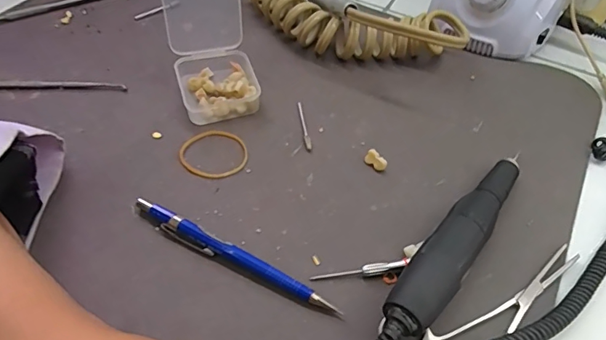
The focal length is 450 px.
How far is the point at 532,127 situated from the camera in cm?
33.3

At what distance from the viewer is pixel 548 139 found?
1.075 ft

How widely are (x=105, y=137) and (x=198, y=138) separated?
0.208 feet

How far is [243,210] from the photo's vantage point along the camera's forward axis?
0.284 meters

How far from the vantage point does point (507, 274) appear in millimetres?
258

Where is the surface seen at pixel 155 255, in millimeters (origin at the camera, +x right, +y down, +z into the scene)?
(-85, 49, 261)

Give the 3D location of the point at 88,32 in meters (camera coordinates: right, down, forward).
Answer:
(-0.181, -0.116, 0.391)

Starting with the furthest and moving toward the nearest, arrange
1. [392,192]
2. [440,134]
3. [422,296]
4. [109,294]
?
1. [440,134]
2. [392,192]
3. [109,294]
4. [422,296]

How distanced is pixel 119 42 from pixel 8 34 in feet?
0.305

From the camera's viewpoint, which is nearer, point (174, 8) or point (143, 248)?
point (143, 248)

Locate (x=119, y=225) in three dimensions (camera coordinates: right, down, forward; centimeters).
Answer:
(-10.9, 3.3, 27.3)

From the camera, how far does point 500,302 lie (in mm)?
244

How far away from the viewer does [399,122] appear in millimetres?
340

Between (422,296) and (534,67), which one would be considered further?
(534,67)

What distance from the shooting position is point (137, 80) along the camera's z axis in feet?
1.165

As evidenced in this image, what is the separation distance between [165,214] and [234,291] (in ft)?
0.211

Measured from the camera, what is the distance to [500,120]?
0.338 meters

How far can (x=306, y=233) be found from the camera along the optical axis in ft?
0.900

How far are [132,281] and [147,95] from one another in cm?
15.5

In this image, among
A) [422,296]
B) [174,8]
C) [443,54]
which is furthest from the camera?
[174,8]

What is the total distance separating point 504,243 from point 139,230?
224 mm

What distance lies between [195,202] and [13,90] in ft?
0.579

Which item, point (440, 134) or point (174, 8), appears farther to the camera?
point (174, 8)
